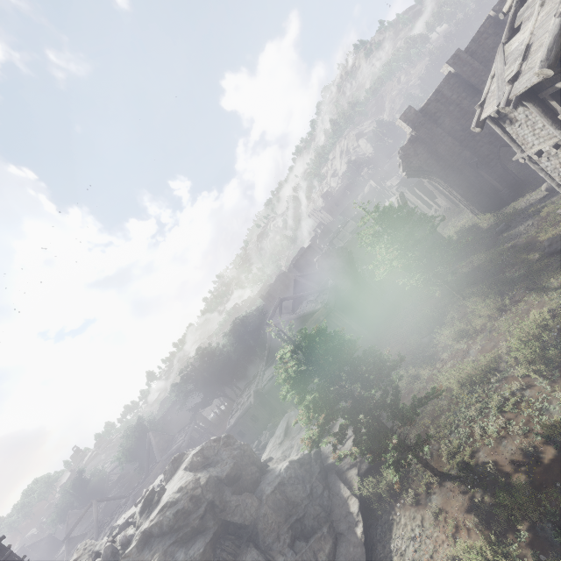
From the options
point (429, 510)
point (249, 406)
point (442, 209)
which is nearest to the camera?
point (429, 510)

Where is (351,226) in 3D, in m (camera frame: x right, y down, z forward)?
(14.52, -11.09, 57.72)

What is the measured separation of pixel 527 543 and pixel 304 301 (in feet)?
67.2

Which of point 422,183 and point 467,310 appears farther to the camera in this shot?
point 422,183

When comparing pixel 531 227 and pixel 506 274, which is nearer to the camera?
pixel 506 274

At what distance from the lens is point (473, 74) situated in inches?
880

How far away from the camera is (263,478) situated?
14531mm

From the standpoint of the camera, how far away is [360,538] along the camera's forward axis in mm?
10125

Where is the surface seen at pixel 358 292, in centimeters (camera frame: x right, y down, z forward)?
(718, 109, 2595)

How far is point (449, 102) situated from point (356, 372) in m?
25.2

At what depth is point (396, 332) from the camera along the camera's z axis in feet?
72.6

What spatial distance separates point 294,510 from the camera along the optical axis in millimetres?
12203

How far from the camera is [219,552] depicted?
428 inches

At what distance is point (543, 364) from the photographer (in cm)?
1011

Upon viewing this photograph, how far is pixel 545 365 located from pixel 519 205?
16.7 m

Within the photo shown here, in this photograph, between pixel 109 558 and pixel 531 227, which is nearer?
pixel 109 558

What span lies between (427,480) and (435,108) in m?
26.8

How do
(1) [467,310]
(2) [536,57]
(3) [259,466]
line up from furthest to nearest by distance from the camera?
1. (1) [467,310]
2. (3) [259,466]
3. (2) [536,57]

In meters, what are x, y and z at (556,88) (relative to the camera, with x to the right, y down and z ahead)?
(10.17, -7.10, 10.35)

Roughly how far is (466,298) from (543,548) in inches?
512

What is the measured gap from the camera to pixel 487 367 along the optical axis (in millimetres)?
12055

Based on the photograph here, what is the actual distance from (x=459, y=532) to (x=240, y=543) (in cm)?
821

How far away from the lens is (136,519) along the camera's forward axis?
1291cm
